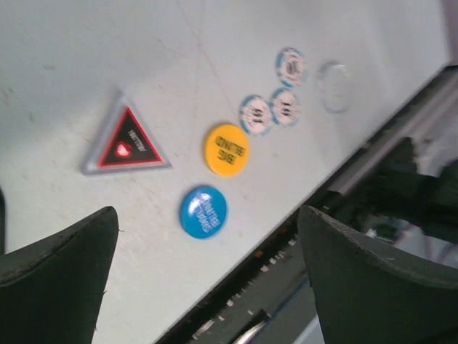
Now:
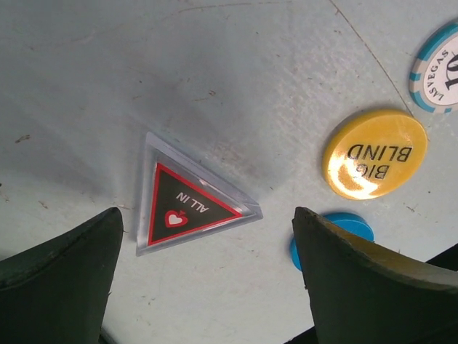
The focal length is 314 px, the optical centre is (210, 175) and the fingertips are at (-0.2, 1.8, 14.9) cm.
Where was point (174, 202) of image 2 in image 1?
[127, 138]
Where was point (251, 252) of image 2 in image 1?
[156, 207]
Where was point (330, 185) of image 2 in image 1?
[207, 159]
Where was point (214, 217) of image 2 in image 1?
[147, 158]
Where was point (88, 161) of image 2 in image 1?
[81, 97]
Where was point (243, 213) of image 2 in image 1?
[163, 161]
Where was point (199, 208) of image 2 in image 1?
[140, 148]
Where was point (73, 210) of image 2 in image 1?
[50, 129]
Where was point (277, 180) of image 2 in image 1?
[180, 150]
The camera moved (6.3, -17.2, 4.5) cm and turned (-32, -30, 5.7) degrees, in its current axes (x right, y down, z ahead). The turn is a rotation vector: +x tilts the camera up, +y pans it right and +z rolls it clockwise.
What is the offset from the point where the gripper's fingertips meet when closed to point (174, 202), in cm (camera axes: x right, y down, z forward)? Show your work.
In image 1: (127, 138)
Lens distortion: small
Without the rotation = (127, 138) rotated by (32, 30, -5.7) degrees = (285, -78)
Shift in y = -78 - 202 = -280 px
Pixels from centre = -78 - 175 = -253 px
Depth = (focal length * move down - pixels from centre * move ahead) / shift = (314 * (-17.2) - (-253) * 4.5) / (-280) = (-5400.8 - (-1138.5)) / (-280) = -4262.3 / (-280) = 15.2 cm
Right of the camera = (x - centre x) * depth / focal length = (174 - 210) * 15.2 / 314 = -1.7 cm
Down from the camera = (y - centre y) * depth / focal length = (202 - 175) * 15.2 / 314 = 1.3 cm
Offset = (right, down, depth) - fingertips = (-1.7, 1.3, 15.2) - (-0.2, 1.8, 14.9) = (-1.5, -0.5, 0.3) cm
Between the fingers? maybe
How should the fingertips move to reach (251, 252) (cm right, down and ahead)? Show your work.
In image 1: (156, 207)
Lens distortion: small
Without the rotation = (156, 207) rotated by (32, 30, -5.7) degrees = (328, 9)
Shift in y = 9 - 252 = -243 px
Pixels from centre = 9 - 175 = -166 px
Depth = (focal length * move down - pixels from centre * move ahead) / shift = (314 * (-17.2) - (-166) * 4.5) / (-243) = (-5400.8 - (-747)) / (-243) = -4653.8 / (-243) = 19.2 cm
Right of the camera = (x - centre x) * depth / focal length = (251 - 210) * 19.2 / 314 = 2.5 cm
Down from the camera = (y - centre y) * depth / focal length = (252 - 175) * 19.2 / 314 = 4.7 cm
Offset = (right, down, depth) - fingertips = (2.5, 4.7, 19.2) - (-0.2, 1.8, 14.9) = (2.7, 2.9, 4.3) cm
Between the fingers? no
